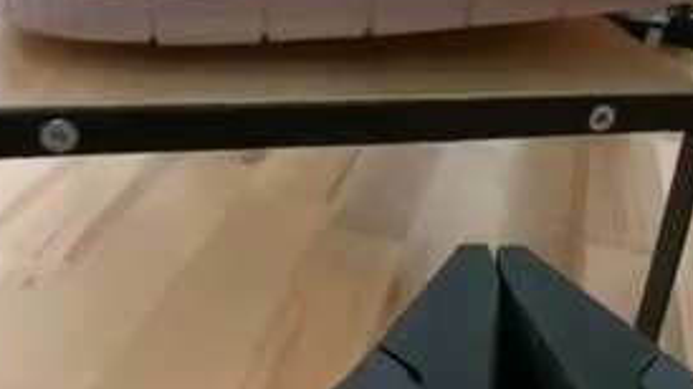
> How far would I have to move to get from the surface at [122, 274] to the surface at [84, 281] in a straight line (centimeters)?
1.6 centimeters
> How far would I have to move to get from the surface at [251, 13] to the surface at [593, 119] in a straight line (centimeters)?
8.7 centimeters
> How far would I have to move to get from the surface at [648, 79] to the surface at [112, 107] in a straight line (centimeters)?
13.3 centimeters
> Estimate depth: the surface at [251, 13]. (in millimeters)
188 millimeters
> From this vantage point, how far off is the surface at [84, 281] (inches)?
14.4 inches
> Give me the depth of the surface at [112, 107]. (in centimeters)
18.1 centimeters
